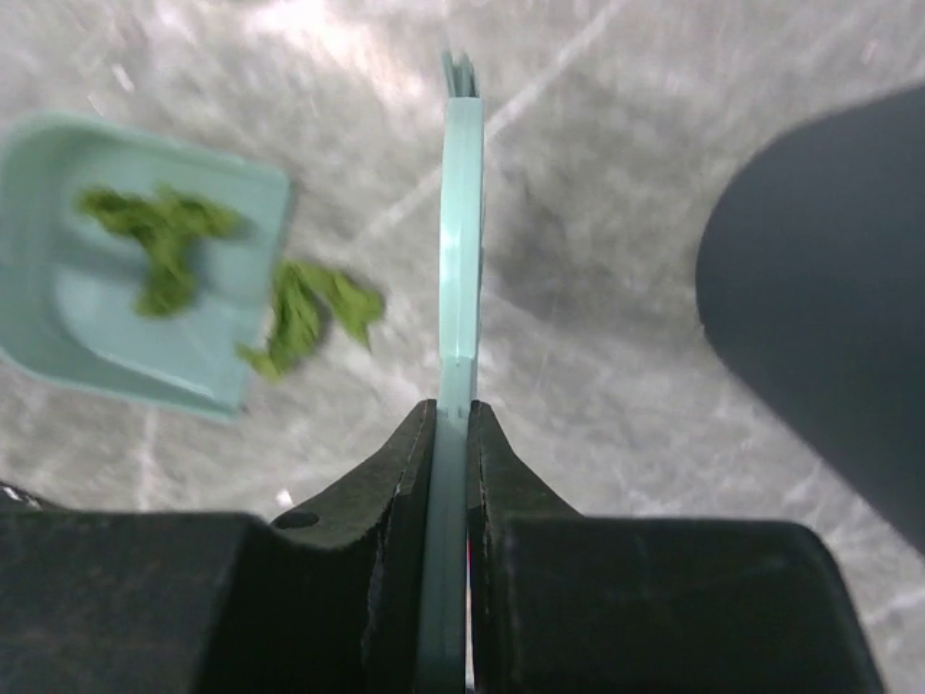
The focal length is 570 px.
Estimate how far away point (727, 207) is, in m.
0.276
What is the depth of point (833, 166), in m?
0.198
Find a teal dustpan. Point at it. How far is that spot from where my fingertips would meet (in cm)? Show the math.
Where the fingertips would meet: at (453, 414), depth ≈ 14.9 cm
Teal dustpan: at (72, 281), depth ≈ 31.3 cm
Ahead = object depth − fingertip depth = 31.3 − 14.9 = 16.4 cm
Right of the fingertips ≈ -21.8 cm
Down from the fingertips ≈ -5.3 cm
Straight-line distance = √(ahead² + right² + down²) = √(16.4² + (-21.8)² + (-5.3)²) = 27.8 cm
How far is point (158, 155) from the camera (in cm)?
29.5
